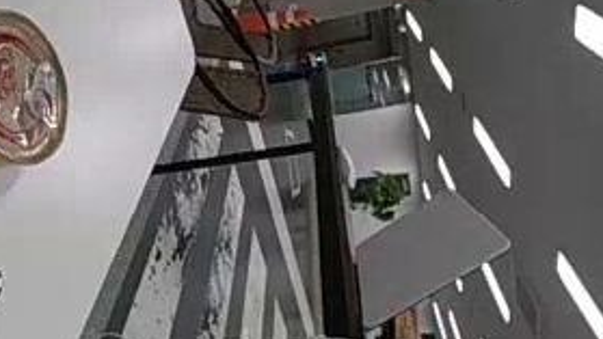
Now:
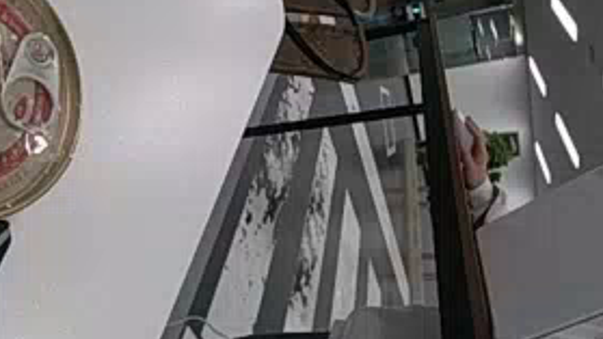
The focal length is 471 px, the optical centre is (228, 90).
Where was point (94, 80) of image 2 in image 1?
hidden
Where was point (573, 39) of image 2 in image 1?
[449, 89]
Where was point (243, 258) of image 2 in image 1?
[152, 295]
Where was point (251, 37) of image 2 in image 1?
[167, 74]
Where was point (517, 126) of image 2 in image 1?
[407, 167]
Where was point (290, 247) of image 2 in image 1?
[198, 285]
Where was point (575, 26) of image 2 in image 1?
[450, 78]
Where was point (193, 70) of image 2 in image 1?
[124, 95]
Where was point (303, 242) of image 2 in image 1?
[211, 281]
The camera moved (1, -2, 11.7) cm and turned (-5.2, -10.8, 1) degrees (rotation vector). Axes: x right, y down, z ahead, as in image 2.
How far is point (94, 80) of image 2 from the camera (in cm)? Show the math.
In image 1: hidden, so can't triangulate
Depth ≈ 21.5 cm
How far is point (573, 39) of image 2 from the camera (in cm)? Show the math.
In image 1: (449, 89)
Lens distortion: small
Without the rotation = (449, 89) rotated by (5.2, 10.8, -1) degrees = (571, 38)
Parallax in x = 571 − 573 = -2 px, too small to triangulate
Depth ≈ 630.3 cm
